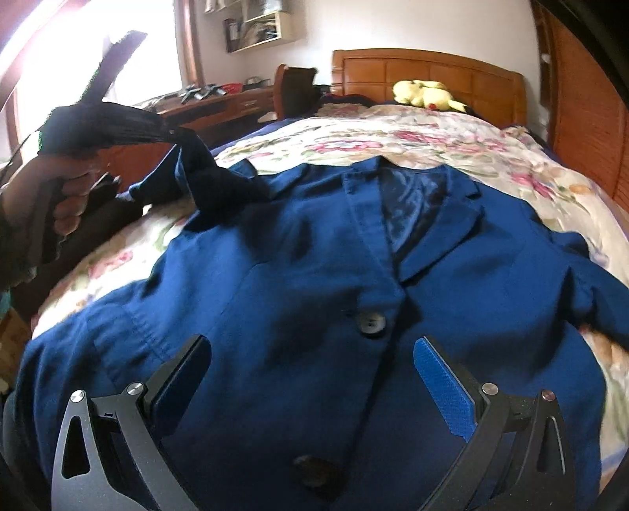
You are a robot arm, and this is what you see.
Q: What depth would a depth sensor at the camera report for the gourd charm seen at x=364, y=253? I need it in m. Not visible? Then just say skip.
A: skip
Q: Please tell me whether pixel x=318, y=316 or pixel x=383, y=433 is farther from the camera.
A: pixel x=318, y=316
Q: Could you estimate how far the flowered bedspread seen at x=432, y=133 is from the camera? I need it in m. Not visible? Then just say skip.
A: 0.815 m
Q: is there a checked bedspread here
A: no
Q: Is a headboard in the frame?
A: yes
